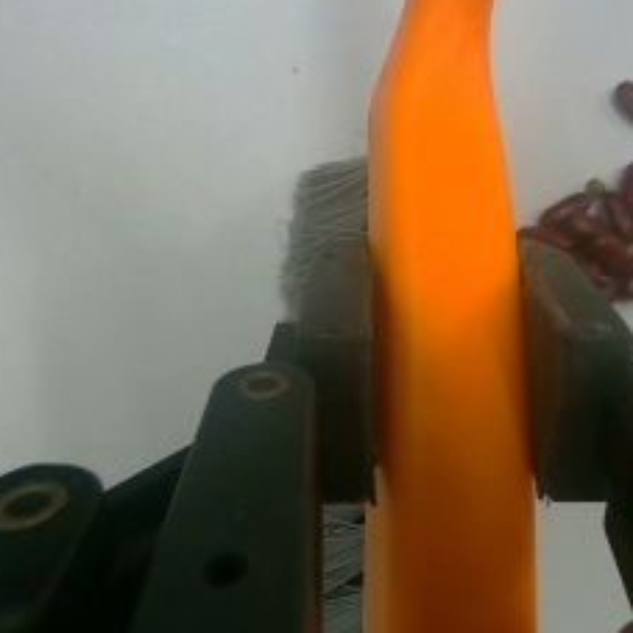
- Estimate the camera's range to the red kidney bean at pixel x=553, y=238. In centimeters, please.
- Approx. 15.8 cm
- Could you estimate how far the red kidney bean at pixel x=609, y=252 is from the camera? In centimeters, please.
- Approx. 15.8 cm
